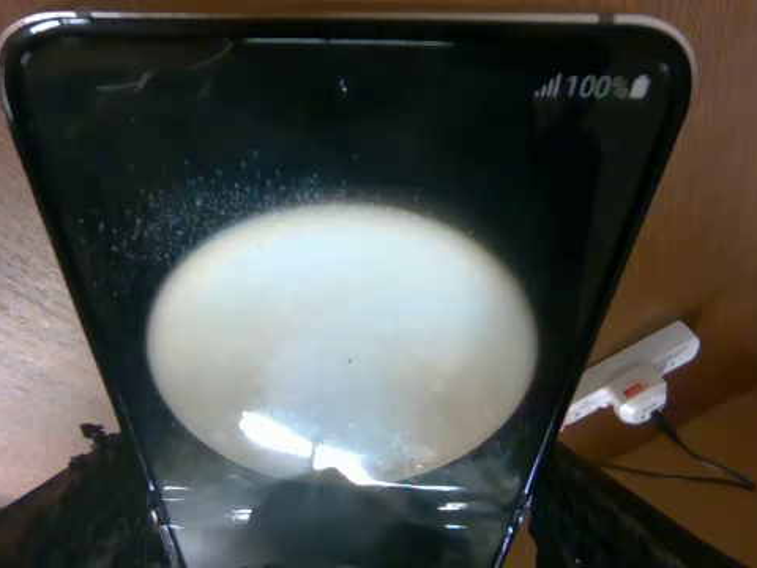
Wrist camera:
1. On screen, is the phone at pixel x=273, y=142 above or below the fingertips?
Above.
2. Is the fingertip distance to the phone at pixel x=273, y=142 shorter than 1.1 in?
No.
